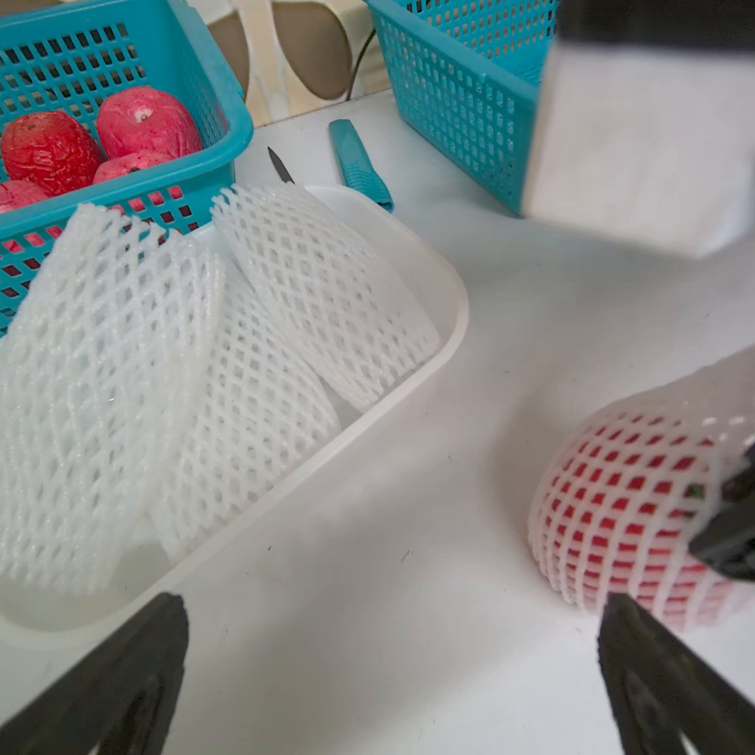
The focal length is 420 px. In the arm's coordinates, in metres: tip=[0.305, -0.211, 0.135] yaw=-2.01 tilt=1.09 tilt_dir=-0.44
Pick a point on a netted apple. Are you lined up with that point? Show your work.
Netted apple: at (635, 509)
Spot straight below the gripper: (394, 656)
Gap right in the picture ≈ 0.082 m
Gap up in the picture ≈ 0.034 m
Picture right, in the arm's axes = (cos(yaw), sin(yaw)) = (cos(-2.01), sin(-2.01)) = (-0.425, -0.905)
Picture up, in the arm's axes = (-sin(yaw), cos(yaw)) = (0.905, -0.425)
Move = gap right × picture right + gap up × picture up = 0.082 × (-0.425, -0.905) + 0.034 × (0.905, -0.425) = (-0.004, -0.089) m
Goal = tip + move = (0.305, -0.211) + (-0.004, -0.089) = (0.301, -0.300) m
Distance to move = √((-0.004)² + (-0.089)²) = 0.089 m
Lined up (within 0.02 m)? 0.089 ≥ 0.02, so no
